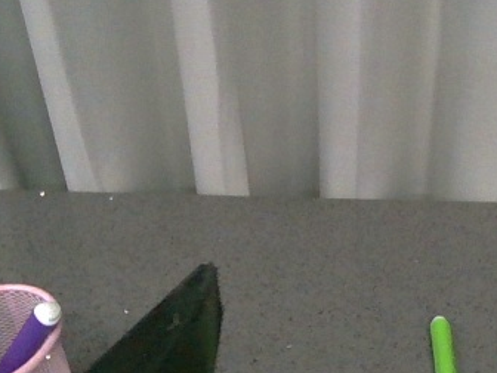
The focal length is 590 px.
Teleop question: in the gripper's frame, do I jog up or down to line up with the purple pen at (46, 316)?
Down.
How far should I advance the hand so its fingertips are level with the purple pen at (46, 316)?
16.4 centimeters.
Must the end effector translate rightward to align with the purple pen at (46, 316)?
No.
